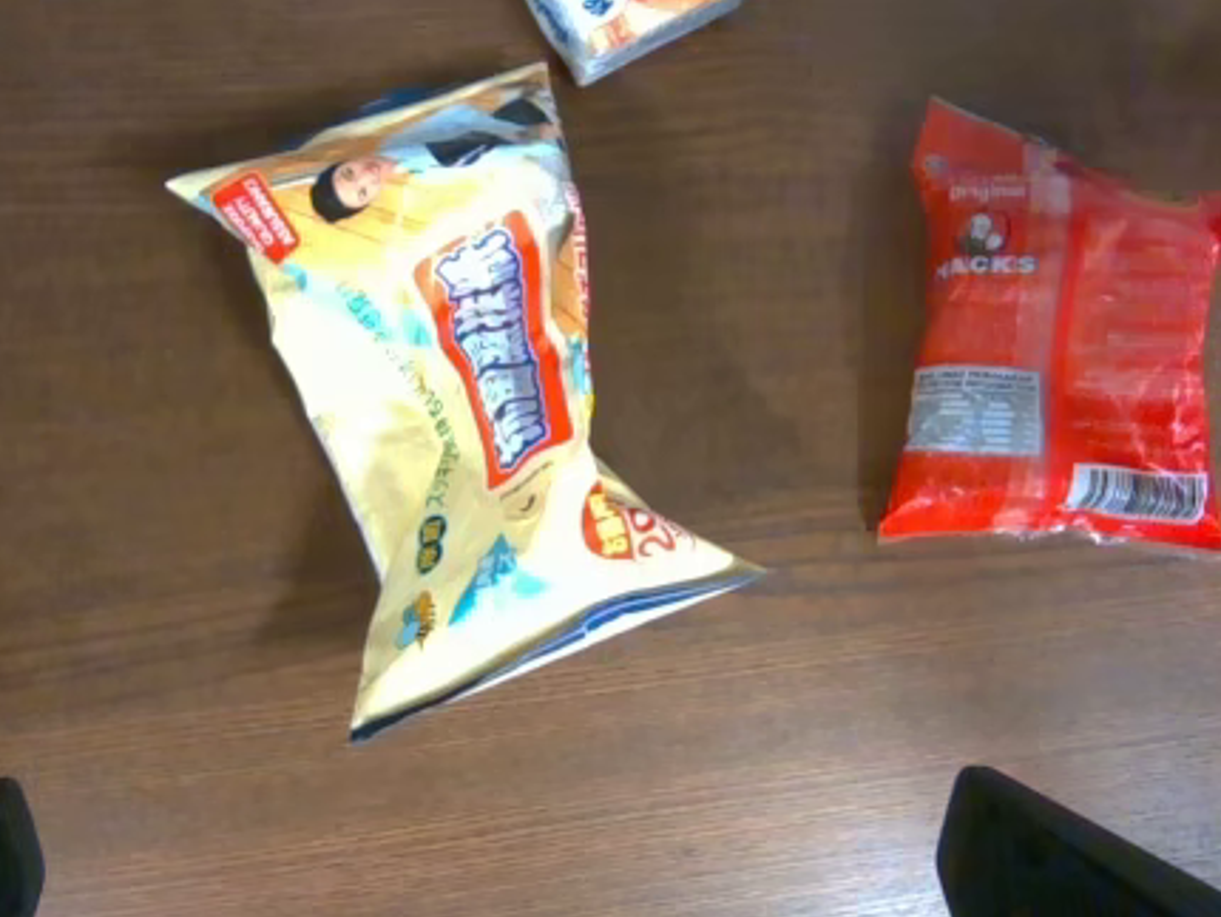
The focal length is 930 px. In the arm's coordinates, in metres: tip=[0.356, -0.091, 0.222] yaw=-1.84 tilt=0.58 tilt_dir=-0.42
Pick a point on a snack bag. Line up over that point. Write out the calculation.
Snack bag: at (410, 222)
Going straight down, the gripper lands at: (435, 689)
Error right in the picture ≈ -0.009 m
Error up in the picture ≈ 0.140 m
Picture right, in the arm's axes = (cos(yaw), sin(yaw)) = (cos(-1.84), sin(-1.84)) = (-0.266, -0.964)
Picture up, in the arm's axes = (-sin(yaw), cos(yaw)) = (0.964, -0.266)
Move = error right × picture right + error up × picture up = -0.009 × (-0.266, -0.964) + 0.140 × (0.964, -0.266) = (0.137, -0.029) m
Target = tip + move = (0.356, -0.091) + (0.137, -0.029) = (0.493, -0.120) m
Length of the move = √(0.137² + (-0.029)²) = 0.140 m
Lined up to begin with (within 0.02 m)? 0.140 ≥ 0.02, so no
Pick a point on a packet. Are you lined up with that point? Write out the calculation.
Packet: at (623, 26)
Going straight down, the gripper lands at: (435, 689)
Error right in the picture ≈ 0.064 m
Error up in the picture ≈ 0.228 m
Picture right, in the arm's axes = (cos(yaw), sin(yaw)) = (cos(-1.84), sin(-1.84)) = (-0.266, -0.964)
Picture up, in the arm's axes = (-sin(yaw), cos(yaw)) = (0.964, -0.266)
Move = error right × picture right + error up × picture up = 0.064 × (-0.266, -0.964) + 0.228 × (0.964, -0.266) = (0.203, -0.122) m
Target = tip + move = (0.356, -0.091) + (0.203, -0.122) = (0.559, -0.213) m
Length of the move = √(0.203² + (-0.122)²) = 0.237 m
Lined up (within 0.02 m)? 0.237 ≥ 0.02, so no
